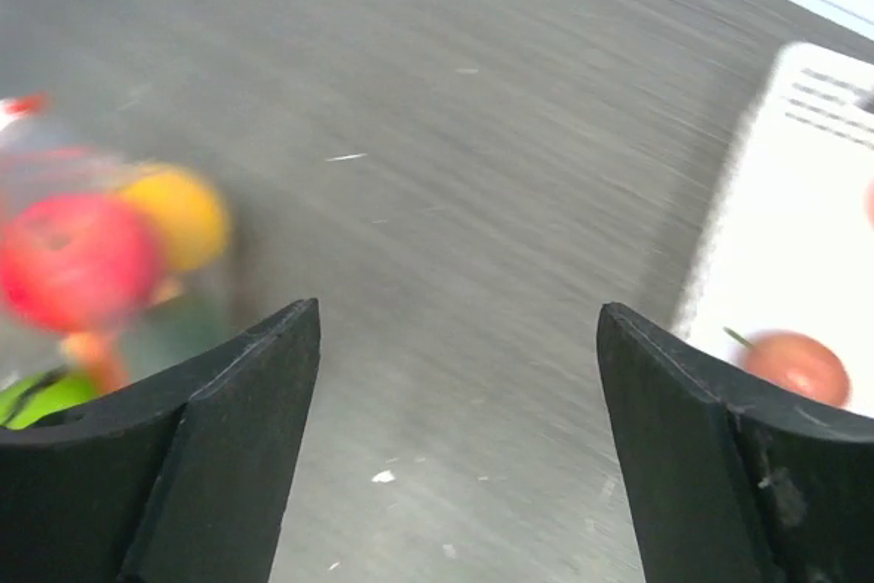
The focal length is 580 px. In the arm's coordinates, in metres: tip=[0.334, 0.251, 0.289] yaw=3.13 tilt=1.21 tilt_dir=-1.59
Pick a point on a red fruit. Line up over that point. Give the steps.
Red fruit: at (80, 256)
Where the gripper would land: (460, 397)
Offset right in the picture ≈ -0.198 m
Offset up in the picture ≈ 0.061 m
Picture right, in the arm's axes = (cos(yaw), sin(yaw)) = (cos(3.13), sin(3.13)) = (-1.000, 0.012)
Picture up, in the arm's axes = (-sin(yaw), cos(yaw)) = (-0.012, -1.000)
Move = offset right × picture right + offset up × picture up = -0.198 × (-1.000, 0.012) + 0.061 × (-0.012, -1.000) = (0.197, -0.063) m
Goal = tip + move = (0.334, 0.251) + (0.197, -0.063) = (0.531, 0.188) m
Length of the move = √(0.197² + (-0.063)²) = 0.207 m
Already lined up (within 0.02 m)? 0.207 ≥ 0.02, so no
